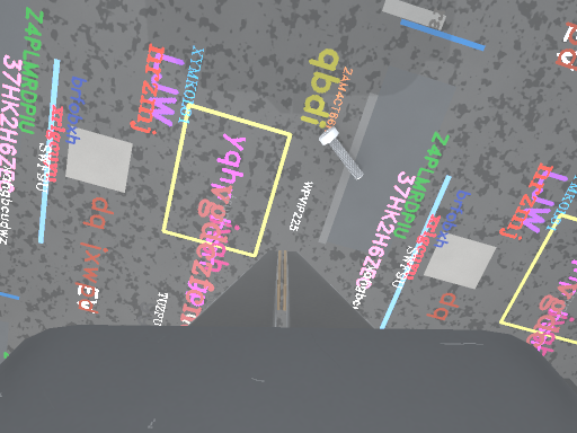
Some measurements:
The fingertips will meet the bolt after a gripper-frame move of 33 mm to the right, 19 mm up and 104 mm forward.
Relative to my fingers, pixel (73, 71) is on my left.
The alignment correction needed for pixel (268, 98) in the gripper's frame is 8 mm to the left and 48 mm up.
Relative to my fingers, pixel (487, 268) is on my right.
